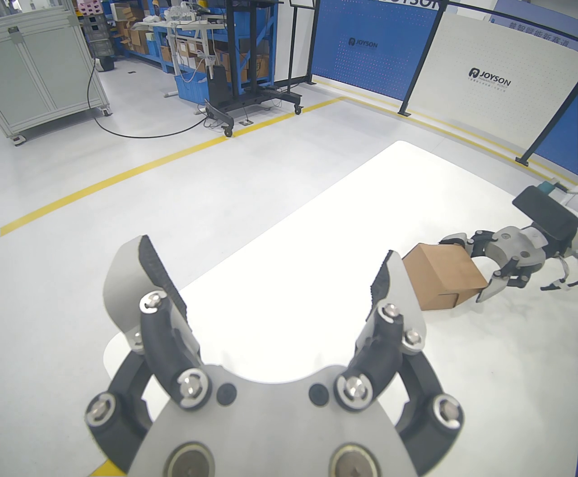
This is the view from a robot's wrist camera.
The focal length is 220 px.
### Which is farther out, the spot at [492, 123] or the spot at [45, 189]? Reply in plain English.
The spot at [492, 123], by depth.

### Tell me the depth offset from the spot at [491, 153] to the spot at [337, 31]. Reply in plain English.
by 0.44 meters

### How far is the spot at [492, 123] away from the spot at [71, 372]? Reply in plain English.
Straight line: 3.90 meters.

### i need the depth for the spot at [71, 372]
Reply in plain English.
It's roughly 0.75 meters from the lens.

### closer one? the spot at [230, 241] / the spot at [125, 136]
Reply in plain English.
It looks like the spot at [230, 241] is nearer.

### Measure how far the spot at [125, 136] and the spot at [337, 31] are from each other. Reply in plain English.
Straight line: 2.92 meters.

